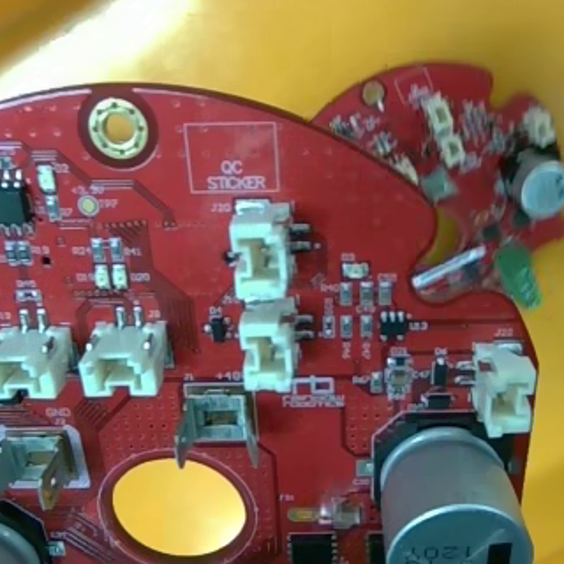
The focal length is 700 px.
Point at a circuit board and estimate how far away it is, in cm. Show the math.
Pixel: (469, 163)
Edges: (399, 68), (533, 273)
Span in the image = √((533 − 399)² + (273 − 68)²) = 245 px
True span ≈ 7.6 cm
Distance from the camera = focal length × true span ÷ span in the image = 700 × 7.6 ÷ 245 = 21.7 cm
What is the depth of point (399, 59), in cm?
20.3
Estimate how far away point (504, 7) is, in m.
0.200
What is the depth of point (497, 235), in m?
0.222
